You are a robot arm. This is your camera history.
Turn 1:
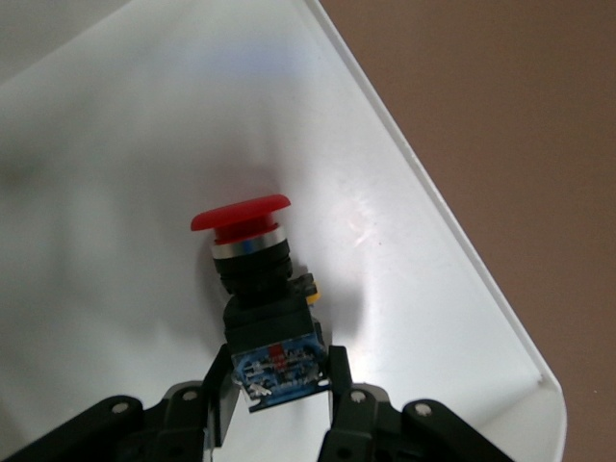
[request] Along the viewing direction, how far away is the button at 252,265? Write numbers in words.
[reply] One hundred thirty-eight millimetres.
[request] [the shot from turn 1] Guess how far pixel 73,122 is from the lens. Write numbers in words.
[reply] One hundred fifty-four millimetres.
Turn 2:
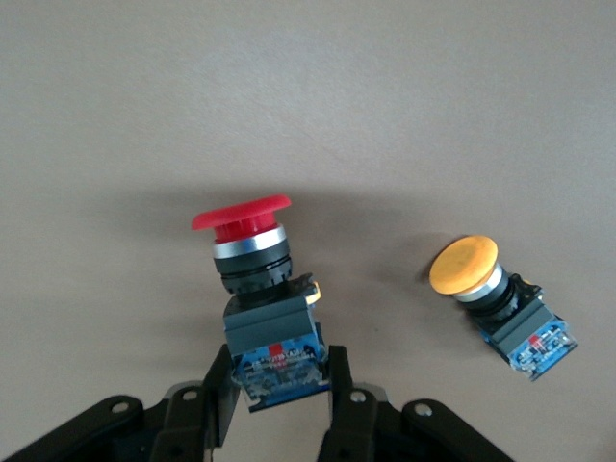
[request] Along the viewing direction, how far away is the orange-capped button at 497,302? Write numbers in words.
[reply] One hundred ninety-one millimetres.
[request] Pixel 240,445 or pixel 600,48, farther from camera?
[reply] Pixel 240,445.
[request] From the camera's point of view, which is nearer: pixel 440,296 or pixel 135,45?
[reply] Pixel 135,45.
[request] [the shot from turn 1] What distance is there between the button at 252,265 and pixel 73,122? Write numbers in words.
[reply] Ninety-eight millimetres.
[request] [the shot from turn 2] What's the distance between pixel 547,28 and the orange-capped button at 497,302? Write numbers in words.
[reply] One hundred forty-four millimetres.
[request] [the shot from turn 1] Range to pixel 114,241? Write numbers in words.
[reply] One hundred sixty-one millimetres.
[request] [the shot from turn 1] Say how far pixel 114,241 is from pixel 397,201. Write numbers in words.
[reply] One hundred twenty-six millimetres.
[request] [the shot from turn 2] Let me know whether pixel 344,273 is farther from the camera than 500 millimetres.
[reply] Nope.
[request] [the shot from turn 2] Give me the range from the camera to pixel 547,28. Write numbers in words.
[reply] One hundred ninety millimetres.
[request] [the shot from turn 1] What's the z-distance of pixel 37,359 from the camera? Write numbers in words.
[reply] One hundred sixty-three millimetres.
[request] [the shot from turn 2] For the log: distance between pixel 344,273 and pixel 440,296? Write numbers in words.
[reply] Fifty-nine millimetres.
